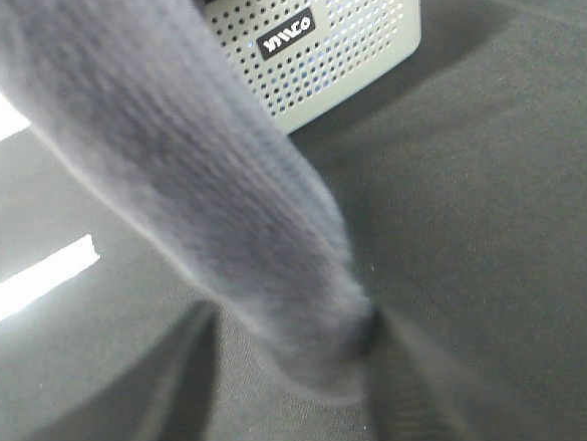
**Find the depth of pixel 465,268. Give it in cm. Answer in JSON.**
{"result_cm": 32.5}

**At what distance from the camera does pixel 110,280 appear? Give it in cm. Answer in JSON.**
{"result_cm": 40.7}

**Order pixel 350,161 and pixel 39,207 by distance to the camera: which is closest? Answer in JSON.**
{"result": "pixel 350,161"}

